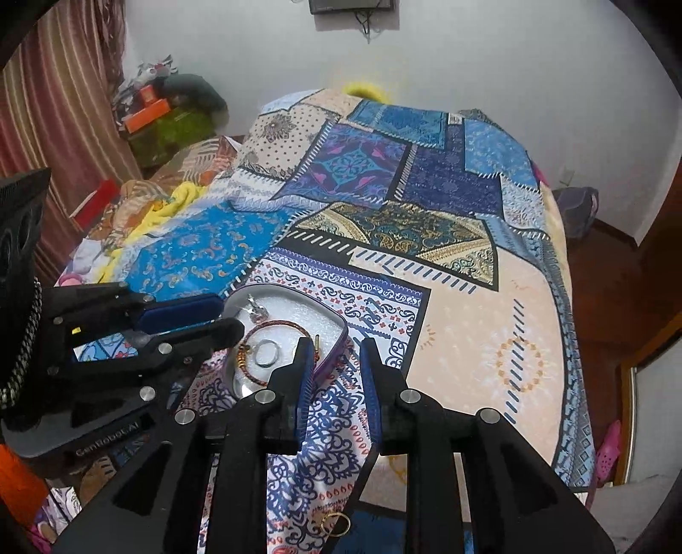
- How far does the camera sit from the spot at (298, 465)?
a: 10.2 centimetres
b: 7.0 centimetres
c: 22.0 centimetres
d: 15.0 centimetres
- d
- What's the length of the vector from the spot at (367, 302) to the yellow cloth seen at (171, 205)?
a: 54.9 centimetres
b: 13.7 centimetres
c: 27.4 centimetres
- a
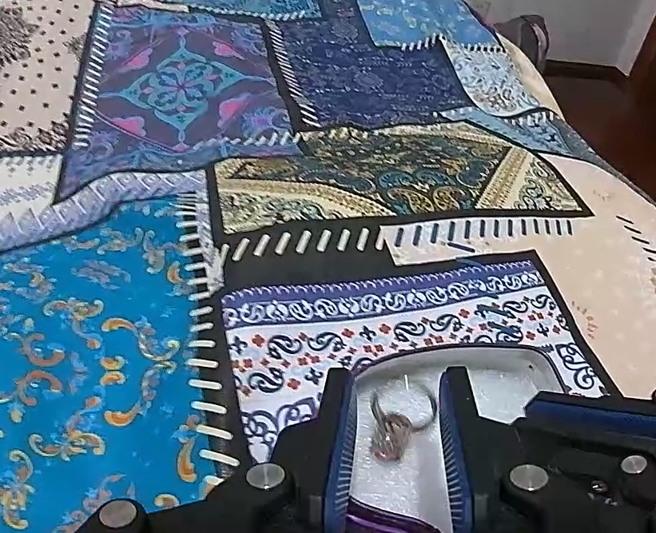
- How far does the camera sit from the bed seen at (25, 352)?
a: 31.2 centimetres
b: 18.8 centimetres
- b
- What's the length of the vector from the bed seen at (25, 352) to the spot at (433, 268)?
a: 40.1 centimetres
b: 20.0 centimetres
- b
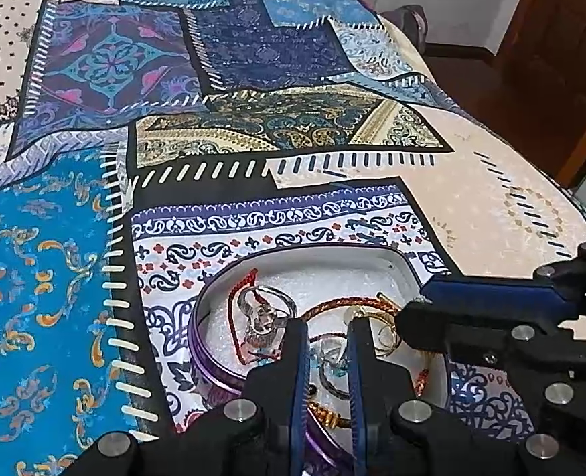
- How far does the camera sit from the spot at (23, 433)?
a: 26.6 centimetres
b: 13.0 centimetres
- b
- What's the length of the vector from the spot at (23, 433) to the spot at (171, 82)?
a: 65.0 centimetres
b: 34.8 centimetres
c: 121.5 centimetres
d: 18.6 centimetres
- b
